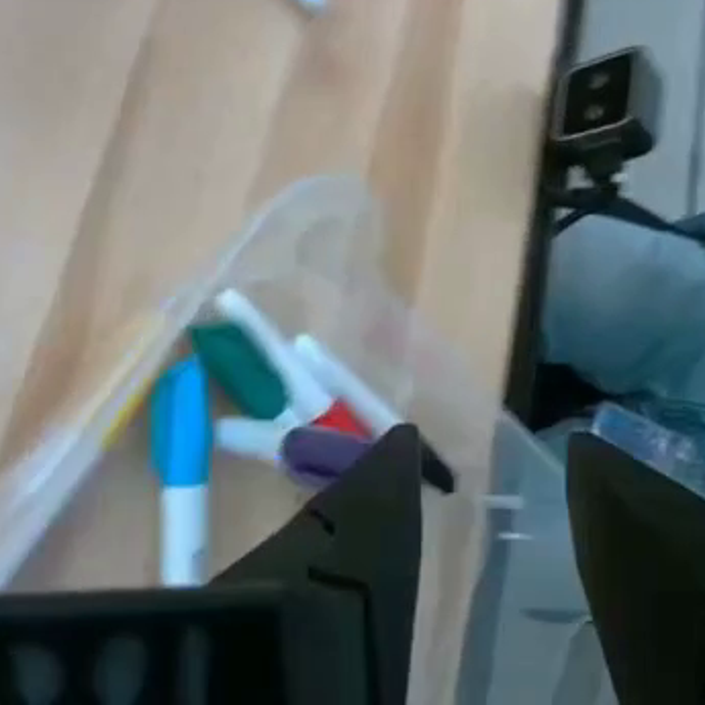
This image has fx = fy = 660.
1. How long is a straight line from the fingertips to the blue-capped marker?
11.4 cm.
